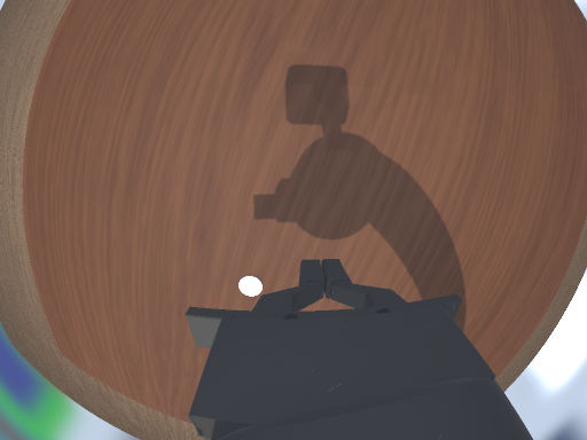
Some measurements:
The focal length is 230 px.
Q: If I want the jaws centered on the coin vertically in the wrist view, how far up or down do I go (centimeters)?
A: down by 5 centimeters
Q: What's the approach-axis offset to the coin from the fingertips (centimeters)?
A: 6 centimeters
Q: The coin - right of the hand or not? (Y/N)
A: N
